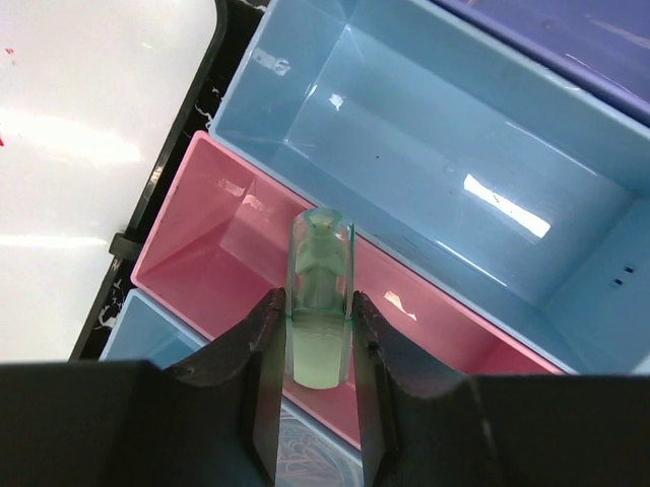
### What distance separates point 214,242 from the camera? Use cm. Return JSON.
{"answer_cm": 22.6}

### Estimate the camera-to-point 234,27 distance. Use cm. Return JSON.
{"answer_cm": 21.1}

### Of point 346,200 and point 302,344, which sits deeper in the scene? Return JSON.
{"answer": "point 346,200"}

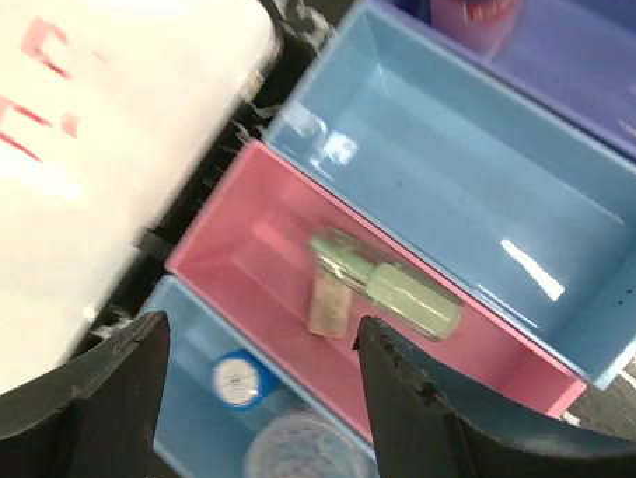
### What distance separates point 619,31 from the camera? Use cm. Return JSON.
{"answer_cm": 27.6}

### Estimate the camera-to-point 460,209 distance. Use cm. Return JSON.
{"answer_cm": 29.0}

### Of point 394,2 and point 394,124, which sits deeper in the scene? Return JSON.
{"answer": "point 394,124"}

